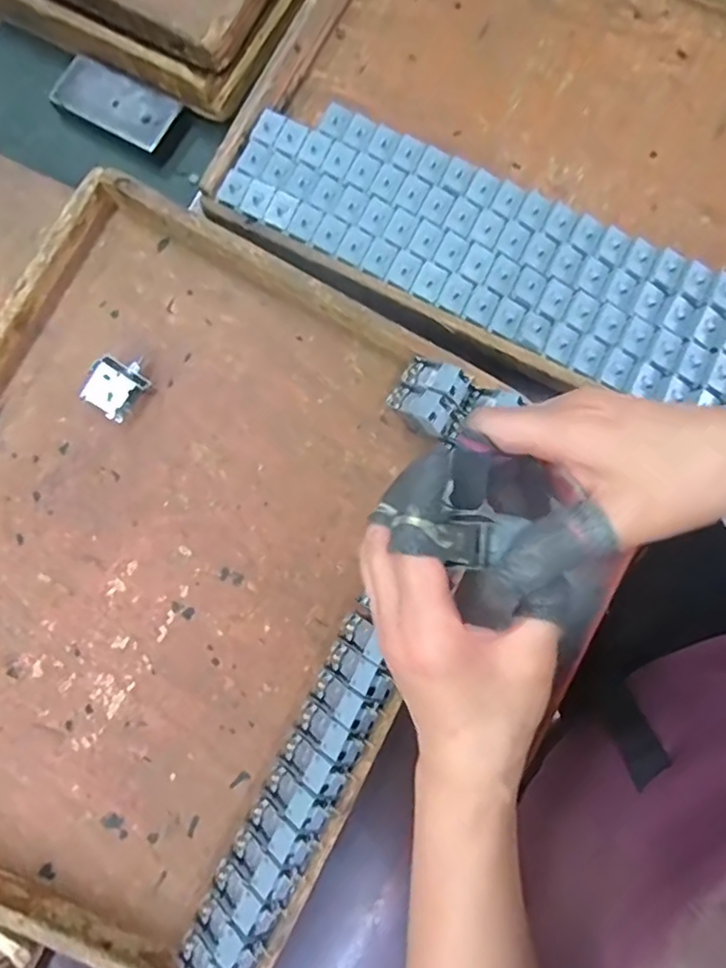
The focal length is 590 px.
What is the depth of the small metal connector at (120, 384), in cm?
45.7
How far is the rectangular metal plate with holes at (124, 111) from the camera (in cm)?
55.2
